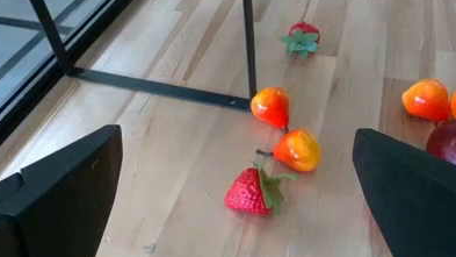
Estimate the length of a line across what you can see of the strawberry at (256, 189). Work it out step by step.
Actual span ≈ 3.7 cm
Endpoints: (233, 182), (283, 198)
Span in pixels = √((283 − 233)² + (198 − 182)²) = 52 px
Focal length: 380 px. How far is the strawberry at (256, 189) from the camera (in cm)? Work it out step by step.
Depth = focal length × actual span ÷ span in pixels = 380 × 3.7 ÷ 52 = 27.0 cm
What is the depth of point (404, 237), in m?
0.085
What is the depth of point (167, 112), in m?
0.351
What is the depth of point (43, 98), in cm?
38.8
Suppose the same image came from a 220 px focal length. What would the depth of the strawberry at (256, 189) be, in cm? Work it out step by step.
Depth = focal length × actual span ÷ span in pixels = 220 × 3.7 ÷ 52 = 15.7 cm
